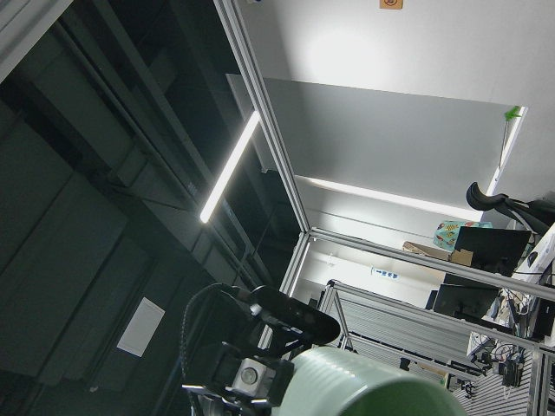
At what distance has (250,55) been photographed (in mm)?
850

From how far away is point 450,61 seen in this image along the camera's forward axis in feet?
9.200

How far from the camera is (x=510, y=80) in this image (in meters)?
2.725

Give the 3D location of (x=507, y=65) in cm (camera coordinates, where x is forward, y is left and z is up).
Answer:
(264.5, -152.6, 93.7)

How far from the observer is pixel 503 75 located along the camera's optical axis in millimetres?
2717

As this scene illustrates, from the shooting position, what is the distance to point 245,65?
859 mm

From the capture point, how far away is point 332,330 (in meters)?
0.396

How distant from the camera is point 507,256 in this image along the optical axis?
1.972m

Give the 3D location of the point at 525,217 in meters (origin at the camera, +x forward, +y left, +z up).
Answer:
(2.339, -1.455, -0.067)

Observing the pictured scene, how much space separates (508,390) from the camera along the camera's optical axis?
1.807 m

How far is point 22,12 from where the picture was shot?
419mm

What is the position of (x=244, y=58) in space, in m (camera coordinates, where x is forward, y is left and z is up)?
(0.846, 0.071, 0.313)
